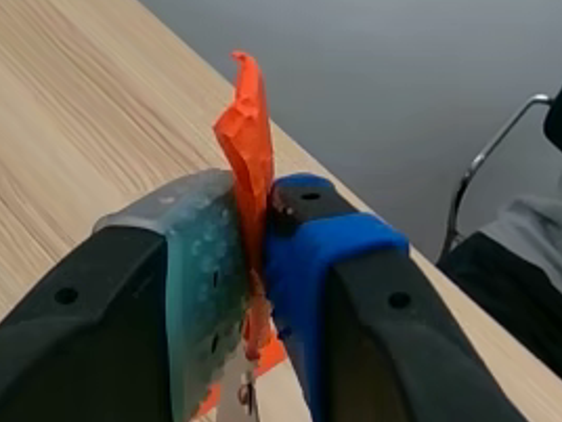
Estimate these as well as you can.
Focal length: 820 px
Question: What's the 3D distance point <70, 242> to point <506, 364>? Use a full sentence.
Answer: Between point <70, 242> and point <506, 364>, the distance is 11.7 inches.

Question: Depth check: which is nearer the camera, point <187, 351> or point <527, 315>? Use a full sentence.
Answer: In the comparison between point <187, 351> and point <527, 315>, the closer to the camera is point <187, 351>.

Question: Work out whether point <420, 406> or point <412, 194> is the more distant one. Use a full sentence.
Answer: Measured from the camera, the farther of point <420, 406> and point <412, 194> is point <412, 194>.

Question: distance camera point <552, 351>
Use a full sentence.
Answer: Along the camera's viewing axis, point <552, 351> is 29.9 inches out.

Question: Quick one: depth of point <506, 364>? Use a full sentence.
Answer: Seen from the camera, point <506, 364> lies at a depth of 21.5 inches.

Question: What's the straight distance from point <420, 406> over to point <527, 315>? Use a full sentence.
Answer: The estimated distance from point <527, 315> to point <420, 406> is 29.1 inches.

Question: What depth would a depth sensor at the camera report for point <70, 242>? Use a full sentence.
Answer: In camera coordinates, point <70, 242> has a depth of 21.0 inches.

